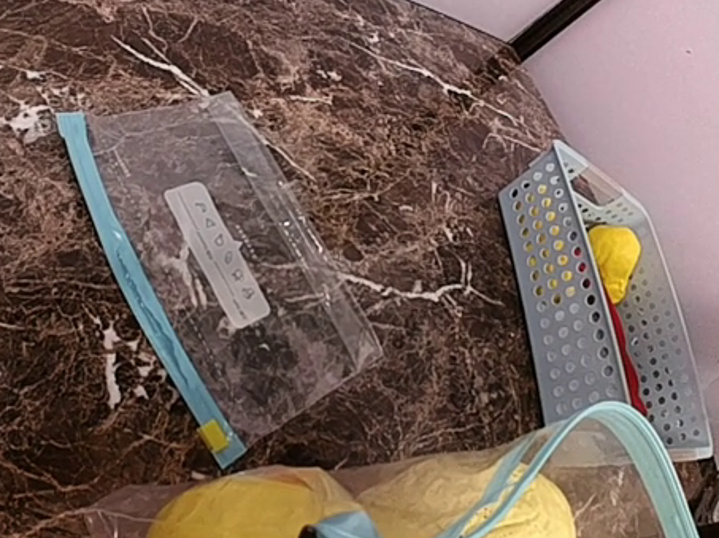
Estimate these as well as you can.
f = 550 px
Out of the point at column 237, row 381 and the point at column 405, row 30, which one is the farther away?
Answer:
the point at column 405, row 30
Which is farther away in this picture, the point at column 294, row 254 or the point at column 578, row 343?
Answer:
the point at column 578, row 343
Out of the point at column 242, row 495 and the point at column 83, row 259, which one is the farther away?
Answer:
the point at column 83, row 259
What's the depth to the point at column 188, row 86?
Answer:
about 13.2 inches
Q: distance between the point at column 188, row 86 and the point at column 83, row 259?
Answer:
about 5.9 inches
